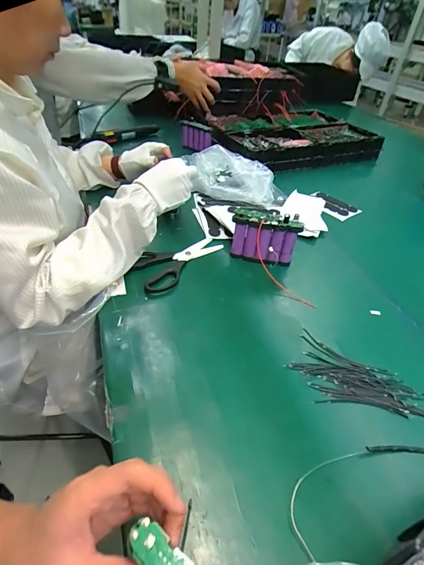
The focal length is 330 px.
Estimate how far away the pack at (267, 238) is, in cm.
56.9
